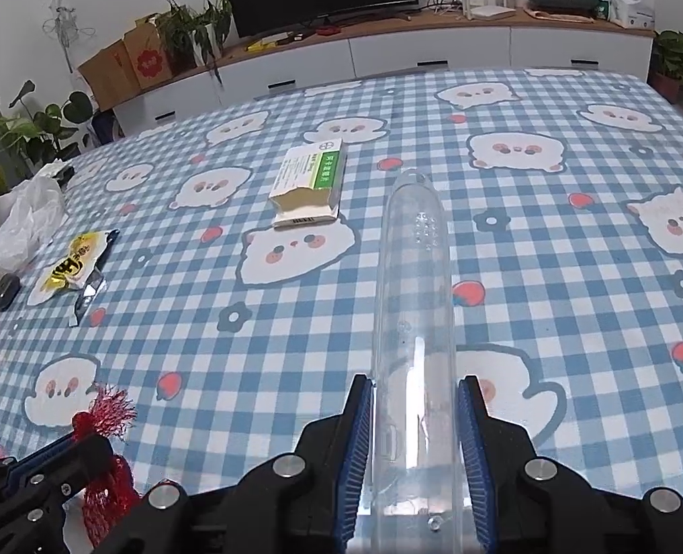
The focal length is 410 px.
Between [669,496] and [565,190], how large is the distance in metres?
0.327

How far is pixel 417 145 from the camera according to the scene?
41.8 centimetres

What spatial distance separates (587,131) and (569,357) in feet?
0.984

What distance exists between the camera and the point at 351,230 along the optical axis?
34.6cm

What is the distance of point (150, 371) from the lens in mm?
294

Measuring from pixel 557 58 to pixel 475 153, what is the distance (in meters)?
1.220

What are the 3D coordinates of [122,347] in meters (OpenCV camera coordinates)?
(-0.192, 0.058, 0.320)

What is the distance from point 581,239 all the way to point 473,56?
1277 mm

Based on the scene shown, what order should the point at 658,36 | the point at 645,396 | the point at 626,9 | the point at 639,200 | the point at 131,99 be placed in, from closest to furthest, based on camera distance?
the point at 645,396, the point at 639,200, the point at 626,9, the point at 658,36, the point at 131,99

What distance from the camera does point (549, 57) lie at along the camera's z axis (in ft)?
3.947

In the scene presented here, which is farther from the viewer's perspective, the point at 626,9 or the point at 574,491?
the point at 626,9

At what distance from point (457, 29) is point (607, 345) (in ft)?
4.449

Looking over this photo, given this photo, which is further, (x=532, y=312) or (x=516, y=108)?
(x=516, y=108)

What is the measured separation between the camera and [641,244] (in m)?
0.261

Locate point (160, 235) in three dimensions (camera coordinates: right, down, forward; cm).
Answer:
(-19.8, -4.5, 42.0)

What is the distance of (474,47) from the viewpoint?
48.89 inches

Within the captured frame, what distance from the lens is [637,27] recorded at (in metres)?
1.013

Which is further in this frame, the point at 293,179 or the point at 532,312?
the point at 293,179

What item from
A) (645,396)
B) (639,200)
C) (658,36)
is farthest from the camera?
(658,36)

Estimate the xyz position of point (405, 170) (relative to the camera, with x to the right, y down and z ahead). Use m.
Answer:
(0.060, -0.104, 0.391)

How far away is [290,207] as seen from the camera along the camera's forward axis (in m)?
0.371

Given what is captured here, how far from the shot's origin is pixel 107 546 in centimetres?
5.3

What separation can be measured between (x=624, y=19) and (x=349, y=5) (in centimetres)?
102.5
